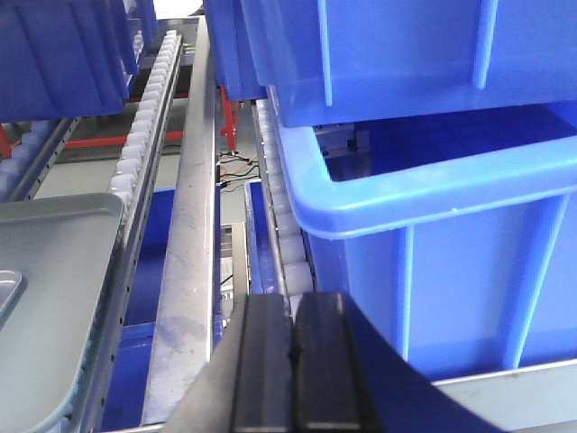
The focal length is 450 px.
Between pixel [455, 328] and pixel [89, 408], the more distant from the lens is pixel [89, 408].
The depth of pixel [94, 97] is 666 millimetres.
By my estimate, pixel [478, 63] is 223 millimetres from the camera.
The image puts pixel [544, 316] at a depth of 248 millimetres.
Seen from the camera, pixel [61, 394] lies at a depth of 285 millimetres.
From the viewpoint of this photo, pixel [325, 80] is 223 millimetres away.
